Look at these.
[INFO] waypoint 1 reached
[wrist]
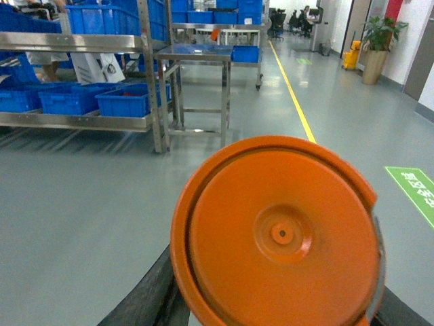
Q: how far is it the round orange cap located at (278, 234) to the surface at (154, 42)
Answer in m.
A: 2.236
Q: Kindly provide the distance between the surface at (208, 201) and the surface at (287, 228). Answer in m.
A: 0.021
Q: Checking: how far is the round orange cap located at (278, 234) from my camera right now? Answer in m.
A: 0.067
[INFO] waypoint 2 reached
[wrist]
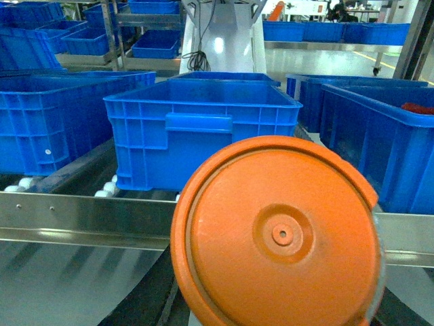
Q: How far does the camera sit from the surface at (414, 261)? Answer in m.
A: 0.450
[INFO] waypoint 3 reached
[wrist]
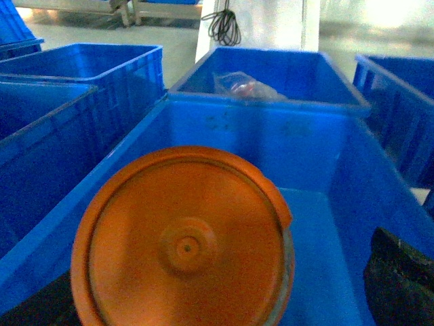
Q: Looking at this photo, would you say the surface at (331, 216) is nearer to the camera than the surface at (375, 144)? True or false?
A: False
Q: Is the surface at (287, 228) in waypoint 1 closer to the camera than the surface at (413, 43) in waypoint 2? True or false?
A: True
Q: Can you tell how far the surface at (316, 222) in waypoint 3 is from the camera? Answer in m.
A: 0.450
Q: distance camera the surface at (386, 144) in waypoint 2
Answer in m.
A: 0.443
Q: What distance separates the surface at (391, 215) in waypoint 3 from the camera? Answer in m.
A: 0.280
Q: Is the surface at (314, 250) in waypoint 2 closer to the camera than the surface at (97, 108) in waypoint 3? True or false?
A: True
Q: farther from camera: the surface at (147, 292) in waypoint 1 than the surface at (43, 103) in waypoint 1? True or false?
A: False
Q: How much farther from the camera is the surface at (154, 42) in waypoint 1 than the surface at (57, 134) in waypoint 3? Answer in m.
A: 1.601
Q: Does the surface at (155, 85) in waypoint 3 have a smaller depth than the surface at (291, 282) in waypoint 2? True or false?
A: False
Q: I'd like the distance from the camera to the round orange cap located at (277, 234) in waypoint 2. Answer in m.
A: 0.064
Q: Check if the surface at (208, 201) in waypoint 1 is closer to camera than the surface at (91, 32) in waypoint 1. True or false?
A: True
